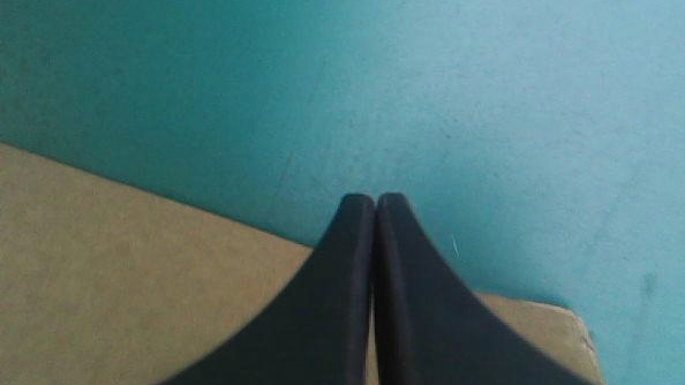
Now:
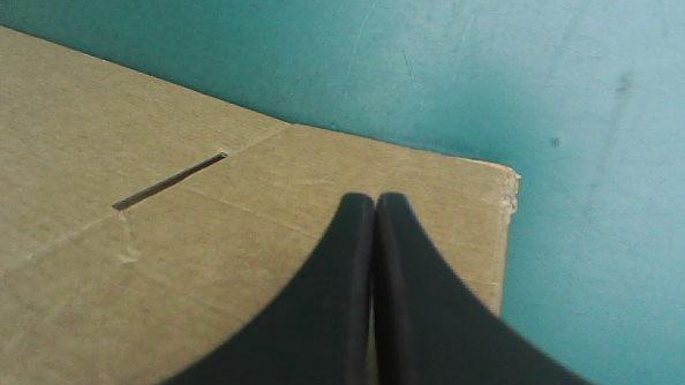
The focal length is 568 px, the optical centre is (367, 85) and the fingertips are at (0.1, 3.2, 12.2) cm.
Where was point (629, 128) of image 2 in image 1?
[654, 325]
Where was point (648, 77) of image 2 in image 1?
[669, 281]
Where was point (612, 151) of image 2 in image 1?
[641, 345]
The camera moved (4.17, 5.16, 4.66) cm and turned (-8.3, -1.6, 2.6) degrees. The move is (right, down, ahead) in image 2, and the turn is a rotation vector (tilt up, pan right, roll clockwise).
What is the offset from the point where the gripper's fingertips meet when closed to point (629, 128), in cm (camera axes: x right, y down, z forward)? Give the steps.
In image 1: (654, 325)
Lens distortion: small
Corrected for the turn = (654, 325) rotated by (8.3, 1.6, -2.6) degrees = (669, 223)
Parallax in y = 223 - 128 = 95 px
Pixels from centre = 223 - 85 = 138 px
Depth = (focal length × move down - pixels from centre × move ahead) / parallax = (568 × 5.16 - 138 × 4.66) / 95 = (2930.88 - 643.08) / 95 = 2287.8 / 95 = 24.1 cm
Right of the camera = (x - centre x) × depth / focal length = (629 - 367) × 24.1 / 568 = 11.1 cm
Down from the camera = (y - centre y) × depth / focal length = (128 - 85) × 24.1 / 568 = 1.8 cm
From the fingertips = (right, down, depth) - fingertips = (11.1, 1.8, 24.1) - (0.1, 3.2, 12.2) = (11.0, -1.4, 11.9) cm
Between the fingers? no
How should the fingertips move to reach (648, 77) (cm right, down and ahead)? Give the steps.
In image 1: (669, 281)
Lens distortion: small
Corrected for the turn = (669, 281) rotated by (8.3, 1.6, -2.6) degrees = (685, 181)
Parallax in y = 181 - 77 = 104 px
Pixels from centre = 181 - 85 = 96 px
Depth = (focal length × move down - pixels from centre × move ahead) / parallax = (568 × 5.16 - 96 × 4.66) / 104 = (2930.88 - 447.36) / 104 = 2483.52 / 104 = 23.9 cm
Right of the camera ≈ 11.6 cm
Down from the camera ≈ -0.3 cm
From the fingertips = (right, down, depth) - fingertips = (11.6, -0.3, 23.9) - (0.1, 3.2, 12.2) = (11.5, -3.5, 11.7) cm
Between the fingers? no
